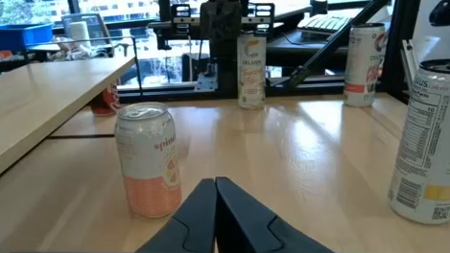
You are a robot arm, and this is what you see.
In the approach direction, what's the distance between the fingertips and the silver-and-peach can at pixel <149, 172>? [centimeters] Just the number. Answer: 18.9
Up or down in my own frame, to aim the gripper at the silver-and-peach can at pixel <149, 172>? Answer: down
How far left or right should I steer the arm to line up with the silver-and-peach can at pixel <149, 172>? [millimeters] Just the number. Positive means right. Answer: -44
